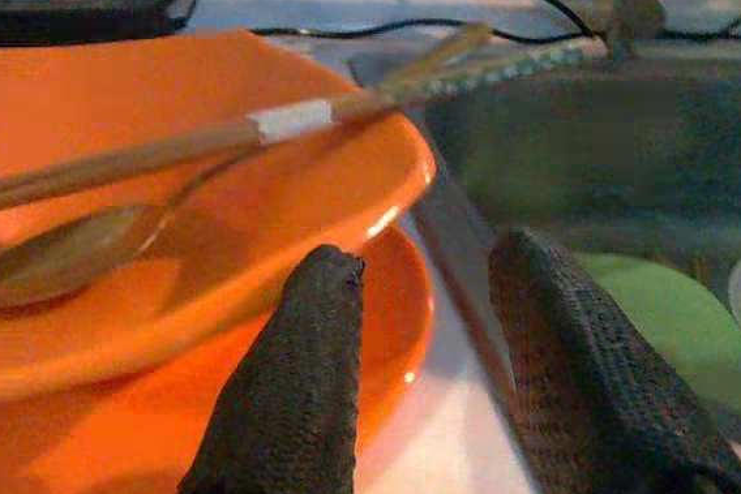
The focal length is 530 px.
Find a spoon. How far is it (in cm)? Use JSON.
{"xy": [60, 260], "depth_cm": 16.3}
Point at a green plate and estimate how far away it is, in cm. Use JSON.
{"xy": [672, 310], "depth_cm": 45.0}
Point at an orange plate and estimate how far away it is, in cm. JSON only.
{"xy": [84, 462], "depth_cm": 13.0}
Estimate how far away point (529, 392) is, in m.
0.08
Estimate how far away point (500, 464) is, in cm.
14.8
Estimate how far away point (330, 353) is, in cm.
7.1
